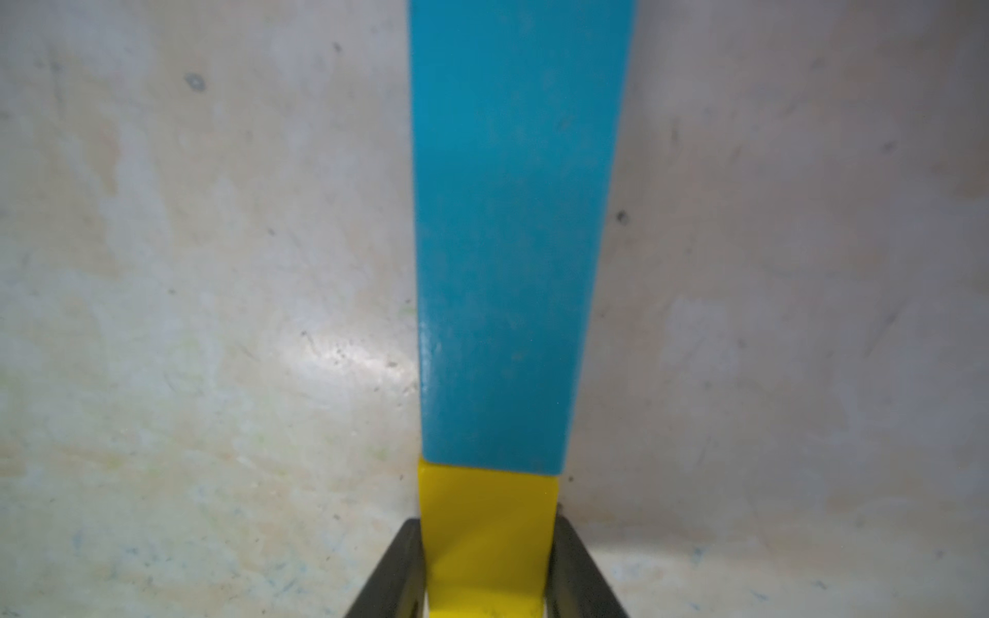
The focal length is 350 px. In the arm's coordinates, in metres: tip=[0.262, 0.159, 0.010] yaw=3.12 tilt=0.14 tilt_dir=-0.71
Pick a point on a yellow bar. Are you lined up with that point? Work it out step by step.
Yellow bar: at (488, 550)
Where the gripper would land: (490, 526)
Error right in the image ≈ 0.001 m
Error up in the image ≈ 0.007 m, after correcting for the viewing angle (in raw pixels, the point is below the landing spot)
Image right, in the arm's axes = (cos(yaw), sin(yaw)) = (cos(3.12), sin(3.12)) = (-1.000, 0.022)
Image up, in the arm's axes = (-sin(yaw), cos(yaw)) = (-0.022, -1.000)
Move = error right × image right + error up × image up = 0.001 × (-1.000, 0.022) + 0.007 × (-0.022, -1.000) = (-0.001, -0.007) m
New position = tip + move = (0.262, 0.159) + (-0.001, -0.007) = (0.261, 0.152) m
Length of the move = √((-0.001)² + (-0.007)²) = 0.007 m
Lined up (within 0.02 m)? 0.007 < 0.02, so yes
